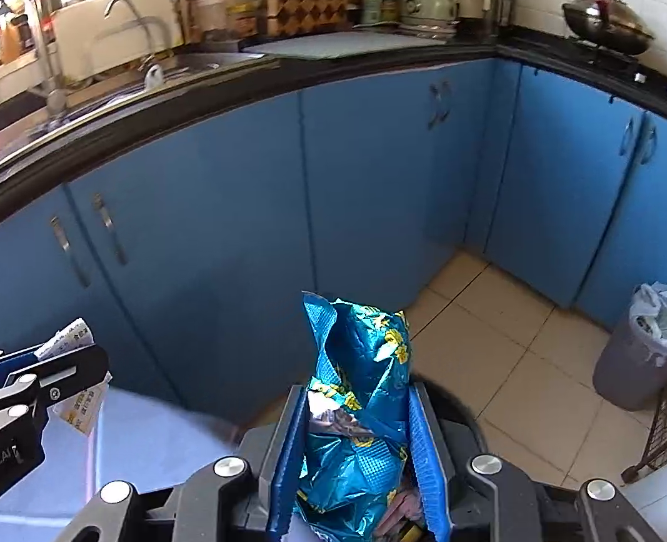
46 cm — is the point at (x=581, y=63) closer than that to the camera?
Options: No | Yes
No
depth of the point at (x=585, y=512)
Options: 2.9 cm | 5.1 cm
5.1 cm
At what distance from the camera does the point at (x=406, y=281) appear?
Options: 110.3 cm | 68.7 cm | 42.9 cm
110.3 cm
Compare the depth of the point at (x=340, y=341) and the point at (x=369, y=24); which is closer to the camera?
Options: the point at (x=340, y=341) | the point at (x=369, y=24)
the point at (x=340, y=341)
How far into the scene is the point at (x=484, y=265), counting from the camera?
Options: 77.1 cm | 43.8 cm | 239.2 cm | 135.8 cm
135.8 cm
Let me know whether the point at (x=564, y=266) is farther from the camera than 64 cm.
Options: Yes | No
Yes
